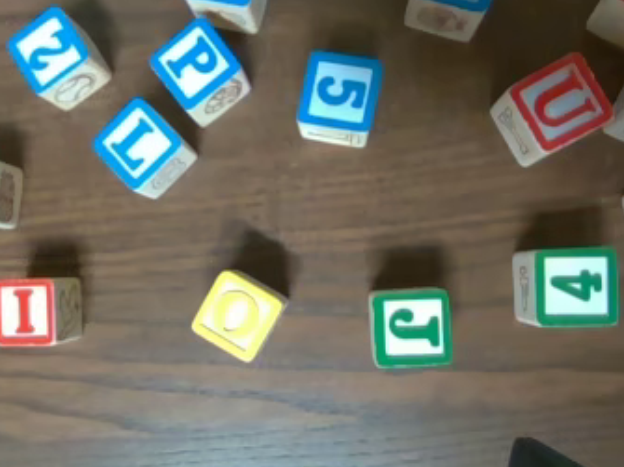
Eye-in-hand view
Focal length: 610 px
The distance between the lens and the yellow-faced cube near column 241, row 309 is 253 mm.
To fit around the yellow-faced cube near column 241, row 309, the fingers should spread 30 mm.
